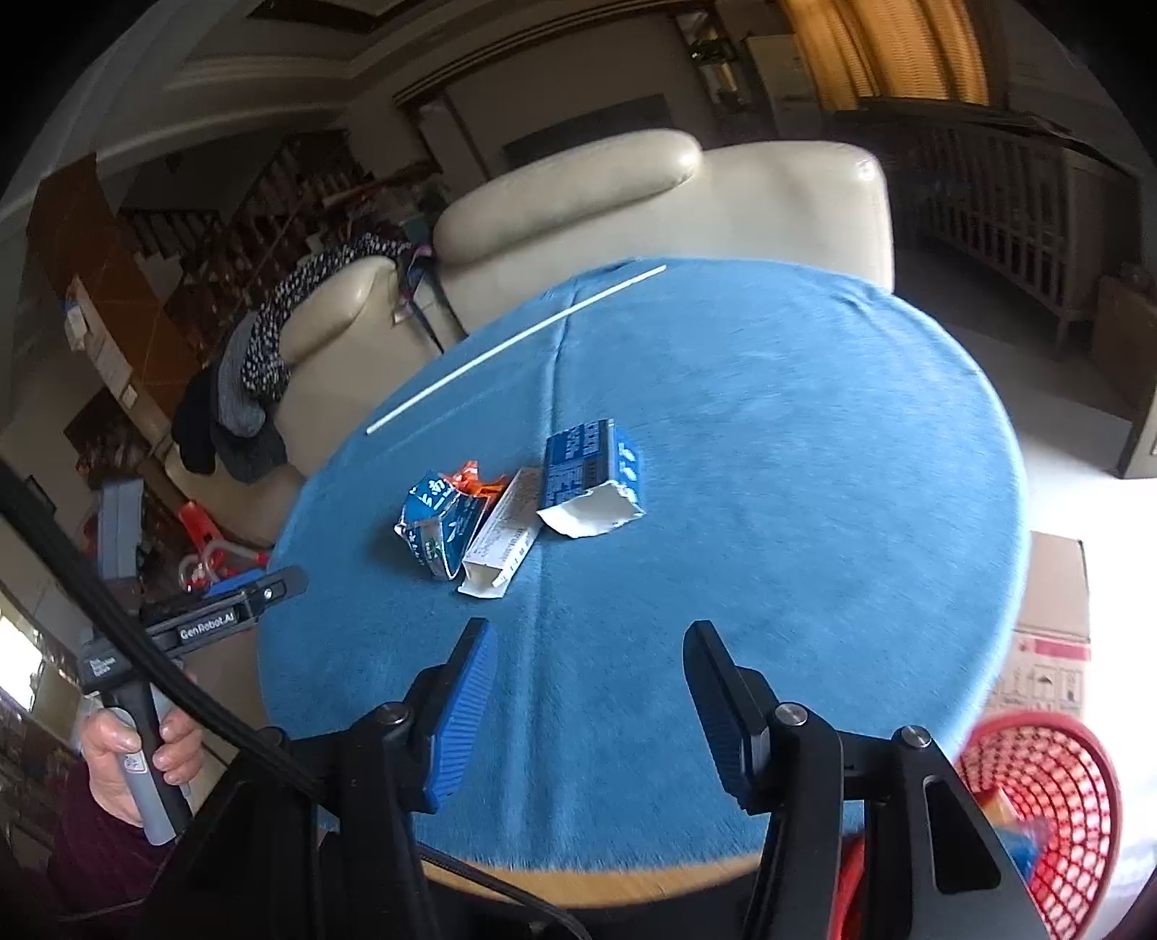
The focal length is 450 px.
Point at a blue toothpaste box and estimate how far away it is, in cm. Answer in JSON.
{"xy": [592, 468], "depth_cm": 31.4}
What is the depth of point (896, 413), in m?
0.290
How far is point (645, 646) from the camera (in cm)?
25.1
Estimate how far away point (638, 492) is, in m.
0.325
